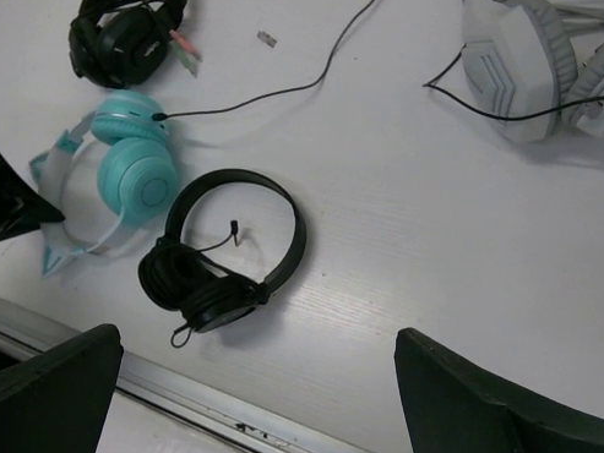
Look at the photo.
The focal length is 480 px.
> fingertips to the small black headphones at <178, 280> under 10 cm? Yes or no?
No
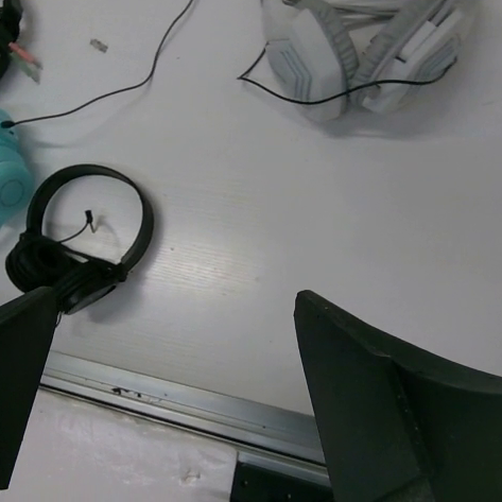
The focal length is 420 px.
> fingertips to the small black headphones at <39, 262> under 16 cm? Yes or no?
No
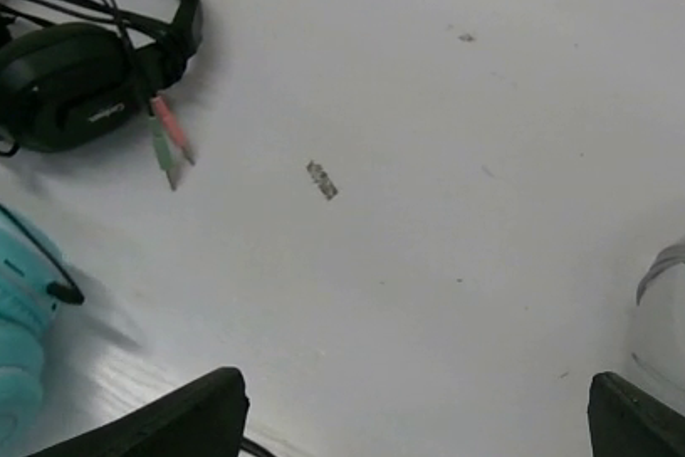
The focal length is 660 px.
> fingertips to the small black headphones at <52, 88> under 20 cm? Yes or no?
No
